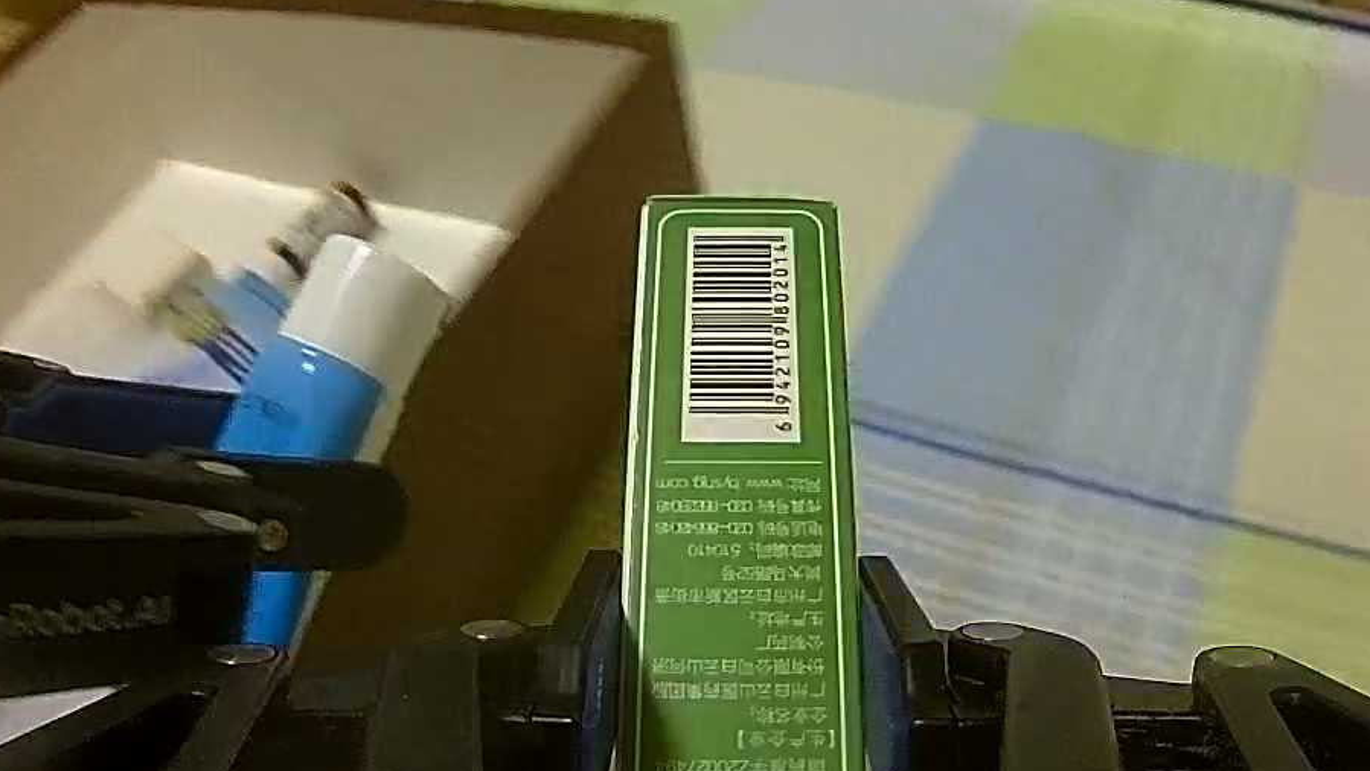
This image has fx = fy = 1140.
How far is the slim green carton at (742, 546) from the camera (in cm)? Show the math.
Real size: about 2.7 cm
Edges: (624, 548), (857, 545)
Size in pixels = sqrt((857 - 624)^2 + (548 - 545)^2) = 233 px
Distance = focal length * real size / size in pixels = 1140 * 2.7 / 233 = 13.2 cm
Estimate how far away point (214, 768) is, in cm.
6.9
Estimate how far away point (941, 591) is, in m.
0.343
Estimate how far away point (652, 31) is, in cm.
37.6
